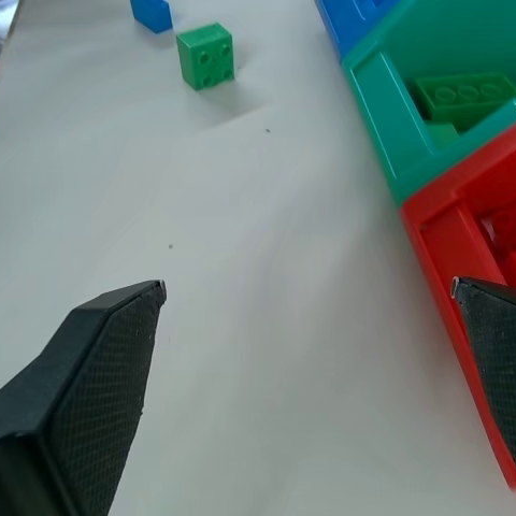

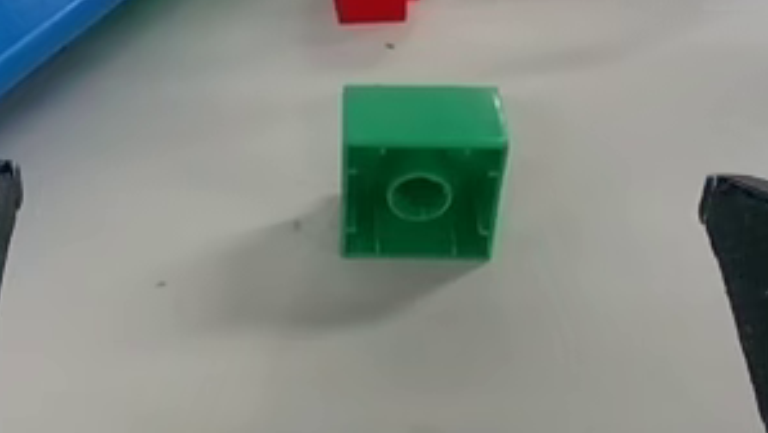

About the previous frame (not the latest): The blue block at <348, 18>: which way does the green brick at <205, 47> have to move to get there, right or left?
Right.

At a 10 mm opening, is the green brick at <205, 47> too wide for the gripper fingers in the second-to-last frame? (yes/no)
Yes.

